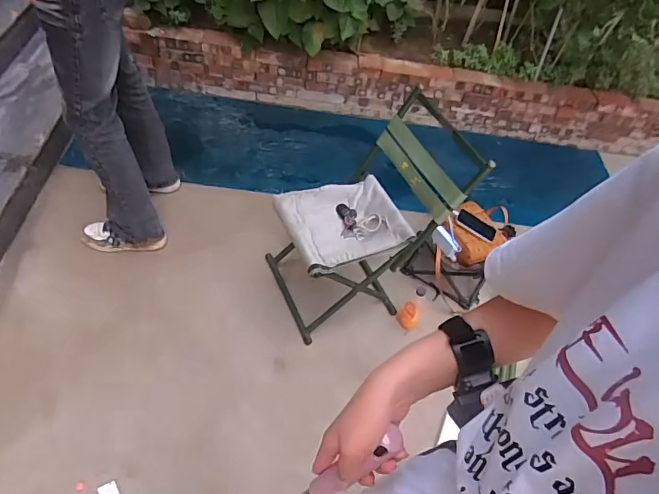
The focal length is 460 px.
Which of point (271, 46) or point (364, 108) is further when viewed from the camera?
point (364, 108)

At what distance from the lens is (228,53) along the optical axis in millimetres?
2046

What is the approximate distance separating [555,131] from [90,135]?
1.991 metres

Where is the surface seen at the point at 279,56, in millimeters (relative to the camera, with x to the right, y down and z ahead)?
(-216, -833, 2041)

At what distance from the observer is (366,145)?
2.165 meters

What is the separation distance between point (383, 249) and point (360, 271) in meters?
0.161

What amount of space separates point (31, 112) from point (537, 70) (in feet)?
6.887

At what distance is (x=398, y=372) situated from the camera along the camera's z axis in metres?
0.429

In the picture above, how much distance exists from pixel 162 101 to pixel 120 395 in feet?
4.476

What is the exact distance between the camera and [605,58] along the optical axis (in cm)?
207.9

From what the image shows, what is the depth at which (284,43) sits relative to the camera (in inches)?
78.97

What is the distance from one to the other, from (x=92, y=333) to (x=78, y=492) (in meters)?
0.431

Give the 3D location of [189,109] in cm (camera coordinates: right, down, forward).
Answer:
(-63.6, -62.5, 212.2)

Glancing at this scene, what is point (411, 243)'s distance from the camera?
1365 mm

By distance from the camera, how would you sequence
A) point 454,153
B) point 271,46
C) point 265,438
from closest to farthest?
point 265,438, point 271,46, point 454,153

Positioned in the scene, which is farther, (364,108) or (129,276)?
(364,108)

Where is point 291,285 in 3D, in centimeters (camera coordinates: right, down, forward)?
(-13.5, 13.7, 164.0)

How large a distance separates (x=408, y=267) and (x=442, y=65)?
41.87 inches

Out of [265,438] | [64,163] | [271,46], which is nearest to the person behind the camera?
[265,438]

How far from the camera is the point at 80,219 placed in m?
1.656

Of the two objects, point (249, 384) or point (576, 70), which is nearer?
point (249, 384)

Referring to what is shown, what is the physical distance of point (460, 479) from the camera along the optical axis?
0.333 meters

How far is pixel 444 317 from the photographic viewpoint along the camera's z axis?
1656mm
